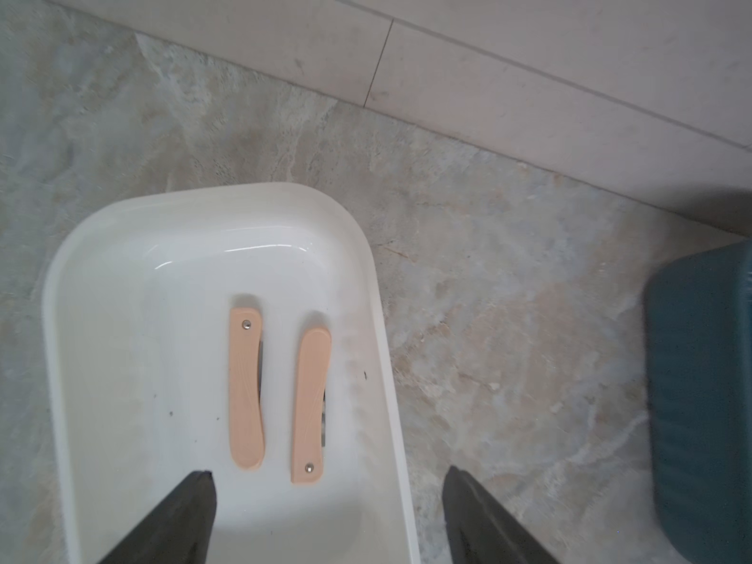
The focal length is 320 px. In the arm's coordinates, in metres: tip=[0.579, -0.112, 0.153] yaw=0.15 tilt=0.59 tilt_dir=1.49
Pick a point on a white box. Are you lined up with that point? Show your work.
White box: at (52, 318)
Where the gripper would land: (303, 400)
Offset right in the image ≈ -0.119 m
Offset up in the image ≈ 0.048 m
Image right, in the arm's axes = (cos(yaw), sin(yaw)) = (cos(0.15), sin(0.15)) = (0.989, 0.149)
Image up, in the arm's axes = (-sin(yaw), cos(yaw)) = (-0.149, 0.989)
Move = offset right · image right + offset up · image up = -0.119 · (0.989, 0.149) + 0.048 · (-0.149, 0.989) = (-0.125, 0.030) m
New position = tip + move = (0.579, -0.112) + (-0.125, 0.030) = (0.454, -0.082) m
Distance to move = √((-0.125)² + 0.030²) = 0.129 m
Lined up (within 0.02 m)? 0.129 ≥ 0.02, so no
